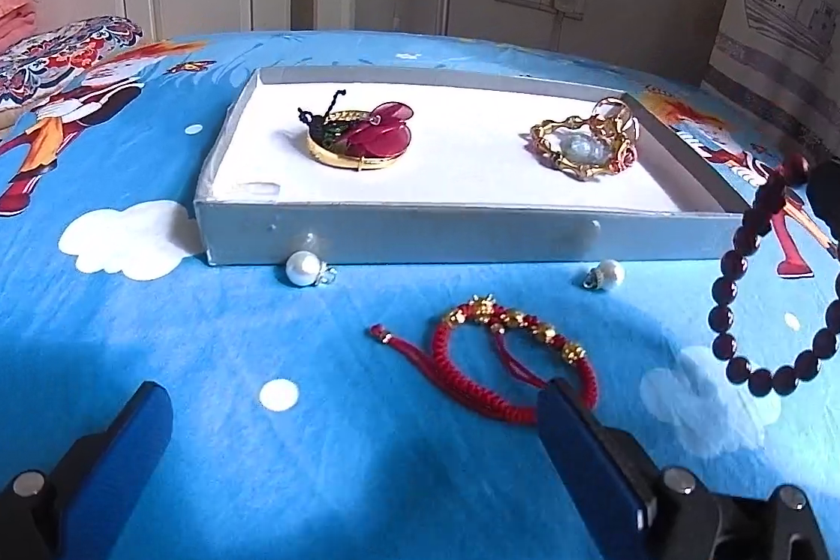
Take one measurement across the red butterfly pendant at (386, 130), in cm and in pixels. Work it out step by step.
True size ≈ 3.5 cm
Edges: (347, 130), (409, 130)
Size in the image = 409 - 347 = 62 px
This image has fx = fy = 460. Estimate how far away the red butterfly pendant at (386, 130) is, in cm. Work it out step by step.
Depth = focal length · true size / size in the image = 460 · 3.5 / 62 = 26.0 cm
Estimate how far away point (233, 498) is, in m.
0.121
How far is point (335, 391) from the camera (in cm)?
15.2
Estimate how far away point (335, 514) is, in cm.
11.9
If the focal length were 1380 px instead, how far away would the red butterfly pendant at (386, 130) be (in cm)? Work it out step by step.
Depth = focal length · true size / size in the image = 1380 · 3.5 / 62 = 77.9 cm
